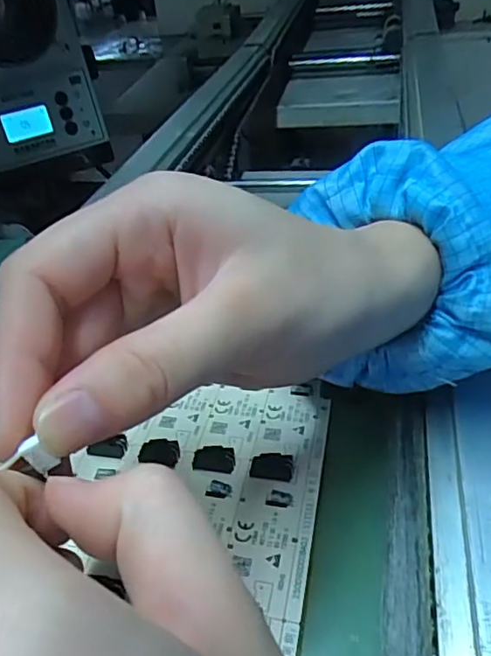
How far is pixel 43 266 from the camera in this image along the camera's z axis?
13.9cm

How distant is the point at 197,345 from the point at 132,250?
0.033 metres

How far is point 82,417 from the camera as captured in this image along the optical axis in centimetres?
13.2

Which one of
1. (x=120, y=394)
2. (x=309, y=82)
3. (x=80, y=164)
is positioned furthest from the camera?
(x=309, y=82)

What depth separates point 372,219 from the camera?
22.3 centimetres

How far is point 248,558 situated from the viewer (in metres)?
0.201

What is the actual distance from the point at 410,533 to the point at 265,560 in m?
0.051

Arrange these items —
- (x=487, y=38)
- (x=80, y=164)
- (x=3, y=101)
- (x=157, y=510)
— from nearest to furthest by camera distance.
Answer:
(x=157, y=510), (x=3, y=101), (x=80, y=164), (x=487, y=38)

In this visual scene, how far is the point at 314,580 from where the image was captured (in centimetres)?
19.6

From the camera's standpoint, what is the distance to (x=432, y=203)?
204 millimetres

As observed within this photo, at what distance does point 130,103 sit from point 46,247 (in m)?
1.121

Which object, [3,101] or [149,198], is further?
[3,101]

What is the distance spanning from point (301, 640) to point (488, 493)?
8.5 centimetres

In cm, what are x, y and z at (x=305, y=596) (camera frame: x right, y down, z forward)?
(2.0, 9.0, 19.0)

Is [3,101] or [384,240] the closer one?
[384,240]

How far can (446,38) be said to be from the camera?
1666 mm

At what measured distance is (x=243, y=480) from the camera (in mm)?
230

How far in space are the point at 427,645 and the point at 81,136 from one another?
62.1 centimetres

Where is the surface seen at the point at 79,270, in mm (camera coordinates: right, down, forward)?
(-42, -14, 143)

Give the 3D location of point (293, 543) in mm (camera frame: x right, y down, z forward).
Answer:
(17, 78, 206)

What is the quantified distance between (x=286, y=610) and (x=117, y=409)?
0.328ft

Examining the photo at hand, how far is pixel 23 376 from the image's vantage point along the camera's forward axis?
12.9 cm

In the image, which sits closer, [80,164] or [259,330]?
[259,330]
